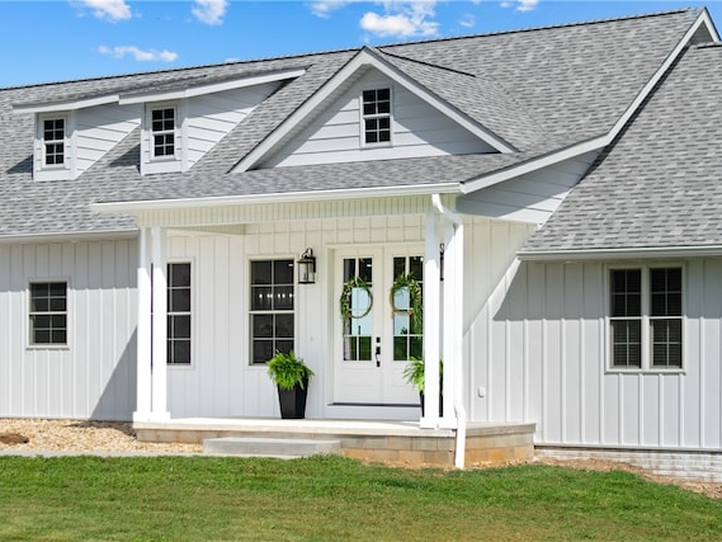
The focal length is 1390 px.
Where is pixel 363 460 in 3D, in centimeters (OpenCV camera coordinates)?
(3, 232, 1700)

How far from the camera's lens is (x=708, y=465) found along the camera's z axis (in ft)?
57.5

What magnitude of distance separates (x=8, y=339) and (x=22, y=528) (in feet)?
37.7

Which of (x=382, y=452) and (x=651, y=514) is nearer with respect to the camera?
(x=651, y=514)

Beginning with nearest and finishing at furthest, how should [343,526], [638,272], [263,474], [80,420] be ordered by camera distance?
[343,526], [263,474], [638,272], [80,420]

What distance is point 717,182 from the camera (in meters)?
18.6

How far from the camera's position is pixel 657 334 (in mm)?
17936

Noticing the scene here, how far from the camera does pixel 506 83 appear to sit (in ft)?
71.6

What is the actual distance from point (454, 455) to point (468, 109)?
5060mm

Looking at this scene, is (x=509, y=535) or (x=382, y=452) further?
(x=382, y=452)

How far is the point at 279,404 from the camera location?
66.1 feet

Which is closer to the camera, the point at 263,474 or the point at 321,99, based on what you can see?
the point at 263,474

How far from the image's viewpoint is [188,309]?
21.4 meters

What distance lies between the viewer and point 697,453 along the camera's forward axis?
1762 cm

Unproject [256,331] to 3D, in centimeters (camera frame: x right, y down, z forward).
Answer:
(-156, 92, 2086)

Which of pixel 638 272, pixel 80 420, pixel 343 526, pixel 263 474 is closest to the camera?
pixel 343 526

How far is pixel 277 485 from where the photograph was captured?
14.6m

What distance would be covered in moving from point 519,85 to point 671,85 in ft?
7.63

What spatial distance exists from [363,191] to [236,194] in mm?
2017

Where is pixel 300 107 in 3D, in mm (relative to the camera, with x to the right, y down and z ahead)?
(-864, -2322, 19665)

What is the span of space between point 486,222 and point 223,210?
357 centimetres

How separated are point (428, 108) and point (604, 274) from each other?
3369 mm

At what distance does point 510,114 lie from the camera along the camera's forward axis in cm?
2012
